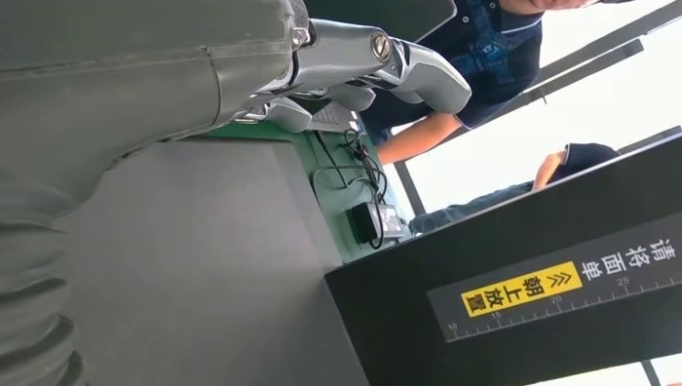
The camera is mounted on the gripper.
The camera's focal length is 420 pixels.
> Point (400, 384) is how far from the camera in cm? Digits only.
39.3
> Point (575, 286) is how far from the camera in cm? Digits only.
32.1
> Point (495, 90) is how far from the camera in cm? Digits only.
108.2
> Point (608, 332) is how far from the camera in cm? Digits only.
31.3
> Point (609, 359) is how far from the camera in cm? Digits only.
31.4
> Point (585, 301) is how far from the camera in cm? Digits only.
31.9
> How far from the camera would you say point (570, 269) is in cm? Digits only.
32.1
